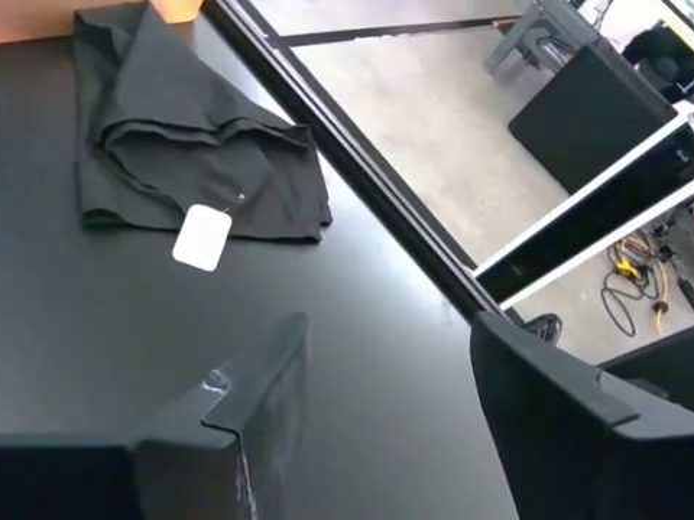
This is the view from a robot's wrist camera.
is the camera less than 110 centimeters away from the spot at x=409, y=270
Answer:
yes
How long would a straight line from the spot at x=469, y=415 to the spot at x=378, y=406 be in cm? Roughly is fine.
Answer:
They're about 9 centimeters apart.
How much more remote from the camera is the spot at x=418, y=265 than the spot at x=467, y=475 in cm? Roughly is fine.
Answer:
About 11 centimeters.
